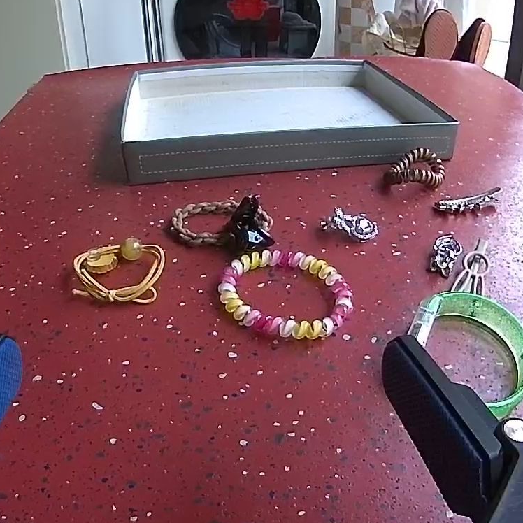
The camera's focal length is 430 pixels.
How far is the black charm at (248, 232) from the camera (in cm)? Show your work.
Physical span ≈ 2.9 cm
Endpoints: (238, 206), (255, 251)
Apparent span = √((255 - 238)² + (251 - 206)²) = 48 px
Distance = focal length · physical span / apparent span = 430 · 2.9 / 48 = 26.0 cm
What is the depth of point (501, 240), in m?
0.251
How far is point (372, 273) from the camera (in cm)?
24.0
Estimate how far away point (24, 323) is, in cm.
22.2
